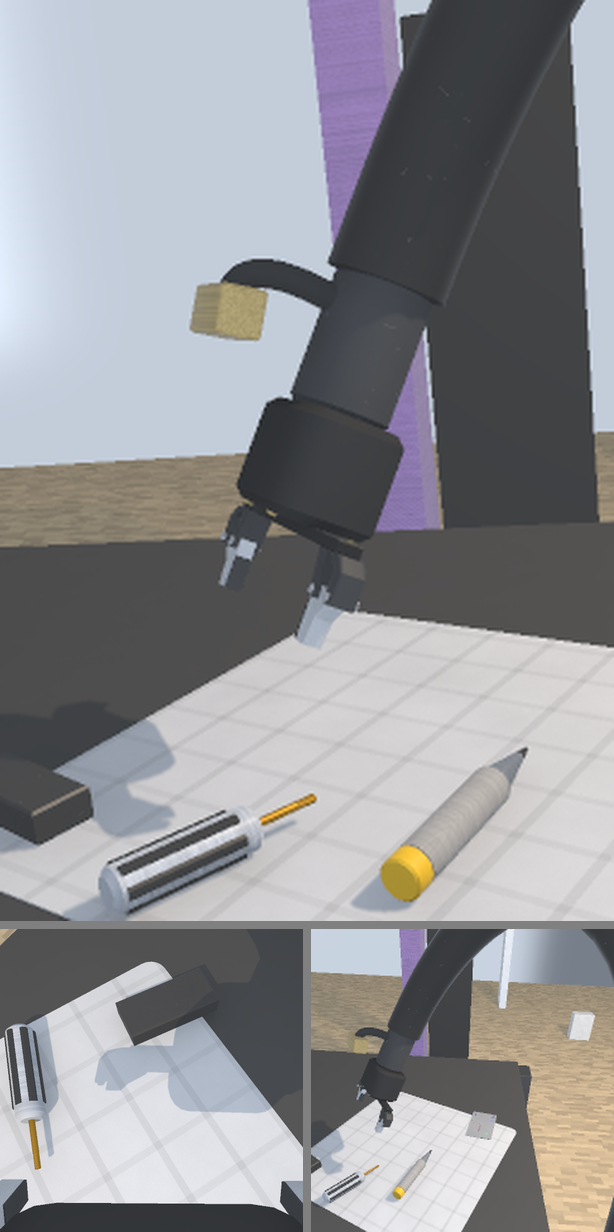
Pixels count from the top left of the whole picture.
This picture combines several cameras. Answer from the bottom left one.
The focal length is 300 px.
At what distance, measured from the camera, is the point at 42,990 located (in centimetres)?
24.4

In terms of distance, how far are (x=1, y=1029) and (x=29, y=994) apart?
35mm

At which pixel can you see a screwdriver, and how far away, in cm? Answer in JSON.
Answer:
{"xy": [26, 1079], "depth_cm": 19.8}

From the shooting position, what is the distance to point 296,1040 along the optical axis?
221mm

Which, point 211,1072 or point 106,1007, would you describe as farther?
point 106,1007

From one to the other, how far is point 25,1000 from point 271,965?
0.650 feet

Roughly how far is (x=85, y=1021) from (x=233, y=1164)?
0.484ft

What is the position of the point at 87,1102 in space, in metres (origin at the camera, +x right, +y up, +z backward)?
(-0.045, -0.016, -0.211)

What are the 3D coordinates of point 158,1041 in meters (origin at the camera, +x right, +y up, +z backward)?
(0.005, 0.029, -0.224)

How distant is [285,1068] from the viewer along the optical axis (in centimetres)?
21.4

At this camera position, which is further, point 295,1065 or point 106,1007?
point 106,1007

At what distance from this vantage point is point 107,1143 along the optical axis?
0.202 m

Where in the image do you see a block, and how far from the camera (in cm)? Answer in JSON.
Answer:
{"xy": [167, 1006], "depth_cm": 21.4}

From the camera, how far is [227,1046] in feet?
0.727

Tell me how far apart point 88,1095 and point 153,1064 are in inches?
2.01

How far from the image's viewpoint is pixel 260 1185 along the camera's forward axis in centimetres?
19.0

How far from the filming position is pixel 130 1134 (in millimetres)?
203

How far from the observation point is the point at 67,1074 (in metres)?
0.219
